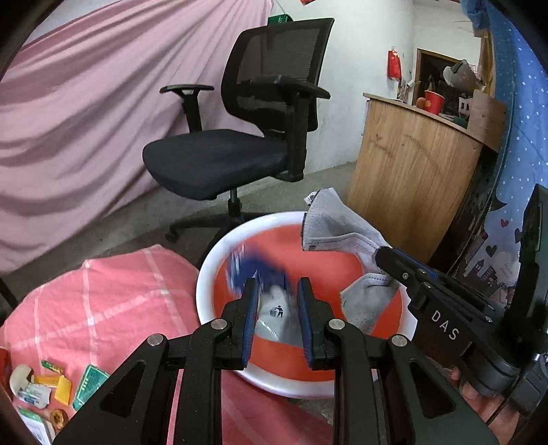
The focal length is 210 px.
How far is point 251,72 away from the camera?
0.627m

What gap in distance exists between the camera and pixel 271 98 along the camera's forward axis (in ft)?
2.116

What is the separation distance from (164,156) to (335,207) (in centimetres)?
52.4

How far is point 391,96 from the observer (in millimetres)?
1959

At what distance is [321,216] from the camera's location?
0.521 feet

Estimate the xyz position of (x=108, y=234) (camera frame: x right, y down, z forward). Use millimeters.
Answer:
(-847, 19, 818)

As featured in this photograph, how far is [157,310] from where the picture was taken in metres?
0.179

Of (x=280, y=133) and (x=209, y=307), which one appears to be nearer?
(x=209, y=307)

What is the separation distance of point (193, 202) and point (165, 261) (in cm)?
90.8

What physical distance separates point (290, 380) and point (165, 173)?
1.586ft

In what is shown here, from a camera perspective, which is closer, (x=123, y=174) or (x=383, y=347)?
(x=383, y=347)

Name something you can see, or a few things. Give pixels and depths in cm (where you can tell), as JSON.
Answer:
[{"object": "red basin", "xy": [343, 270]}, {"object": "pink bed", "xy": [120, 291], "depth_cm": 18.7}, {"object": "blue-and-white wrapper", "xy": [271, 301]}]

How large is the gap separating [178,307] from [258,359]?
3.77 inches

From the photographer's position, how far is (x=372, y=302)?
0.143 m

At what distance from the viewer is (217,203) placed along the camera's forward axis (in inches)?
46.81

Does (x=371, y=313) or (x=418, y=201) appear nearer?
(x=371, y=313)

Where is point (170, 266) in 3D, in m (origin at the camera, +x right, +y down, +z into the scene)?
(-0.140, 0.047, 0.256)

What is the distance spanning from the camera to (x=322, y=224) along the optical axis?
15.8cm
